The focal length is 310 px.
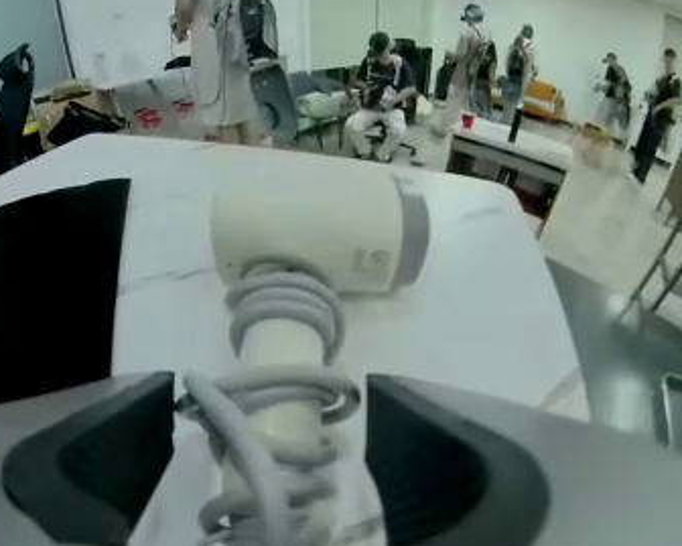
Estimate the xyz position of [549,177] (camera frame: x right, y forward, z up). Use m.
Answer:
(0.993, 1.325, 0.405)

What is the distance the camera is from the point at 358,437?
14.5cm

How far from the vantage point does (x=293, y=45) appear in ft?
8.581

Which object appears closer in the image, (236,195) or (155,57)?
(236,195)

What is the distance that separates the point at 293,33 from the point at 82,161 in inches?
124.91

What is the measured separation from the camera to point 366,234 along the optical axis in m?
0.158

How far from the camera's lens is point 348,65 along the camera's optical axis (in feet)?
11.902

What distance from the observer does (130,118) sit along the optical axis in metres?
1.434

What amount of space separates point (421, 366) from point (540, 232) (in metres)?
1.663

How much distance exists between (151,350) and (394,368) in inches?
5.22

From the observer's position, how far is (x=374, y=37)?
2.243 meters

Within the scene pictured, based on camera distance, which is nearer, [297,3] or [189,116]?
[189,116]

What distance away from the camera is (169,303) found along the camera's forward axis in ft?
0.572

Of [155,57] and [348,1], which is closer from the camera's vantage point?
[155,57]

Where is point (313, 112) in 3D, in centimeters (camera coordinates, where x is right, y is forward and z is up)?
(-21.8, 273.0, 155.2)

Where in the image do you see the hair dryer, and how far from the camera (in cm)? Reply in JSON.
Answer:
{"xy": [305, 236], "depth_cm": 14.8}

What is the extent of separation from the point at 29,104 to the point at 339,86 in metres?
3.526

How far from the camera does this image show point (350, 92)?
3.466 m
